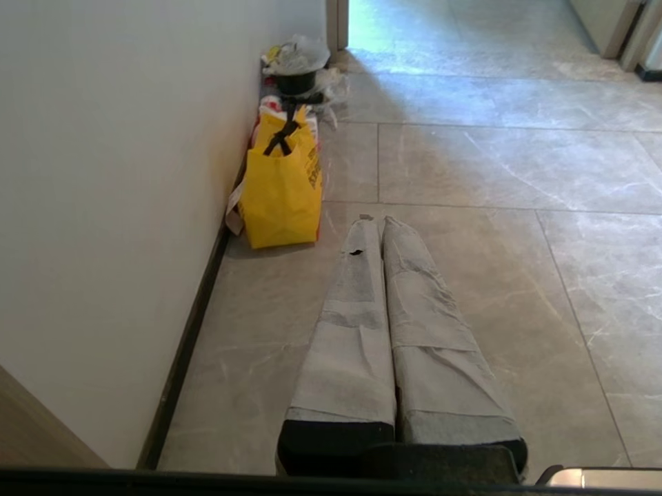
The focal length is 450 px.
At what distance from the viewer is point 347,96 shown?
164.1cm

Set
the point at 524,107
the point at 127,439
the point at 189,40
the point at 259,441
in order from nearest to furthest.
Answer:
1. the point at 127,439
2. the point at 259,441
3. the point at 189,40
4. the point at 524,107

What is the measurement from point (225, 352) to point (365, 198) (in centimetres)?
56.3

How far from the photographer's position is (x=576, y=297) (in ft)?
3.182

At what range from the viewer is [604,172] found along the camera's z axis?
129.6cm

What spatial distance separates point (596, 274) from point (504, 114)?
2.381 ft

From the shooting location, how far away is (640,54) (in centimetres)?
172.3

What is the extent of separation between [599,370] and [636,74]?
1.484m

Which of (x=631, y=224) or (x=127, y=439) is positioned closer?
(x=127, y=439)

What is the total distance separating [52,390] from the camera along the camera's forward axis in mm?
496

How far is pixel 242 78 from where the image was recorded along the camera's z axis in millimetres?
1227

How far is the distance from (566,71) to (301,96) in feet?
3.611

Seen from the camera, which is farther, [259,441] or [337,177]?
[337,177]

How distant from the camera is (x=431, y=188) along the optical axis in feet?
4.098

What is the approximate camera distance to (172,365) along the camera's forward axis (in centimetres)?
80.9

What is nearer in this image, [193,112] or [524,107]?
[193,112]

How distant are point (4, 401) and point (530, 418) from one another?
79.5 centimetres

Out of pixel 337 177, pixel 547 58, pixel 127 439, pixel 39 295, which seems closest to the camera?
pixel 39 295

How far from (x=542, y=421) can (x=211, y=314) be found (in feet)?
2.193

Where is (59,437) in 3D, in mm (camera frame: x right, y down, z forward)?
(-162, 113, 266)

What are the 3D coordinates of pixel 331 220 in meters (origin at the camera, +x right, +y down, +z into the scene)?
(0.002, -0.069, 1.156)

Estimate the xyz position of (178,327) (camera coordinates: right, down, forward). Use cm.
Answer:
(-28.3, 14.9, 83.3)

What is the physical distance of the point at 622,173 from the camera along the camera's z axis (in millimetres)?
1290
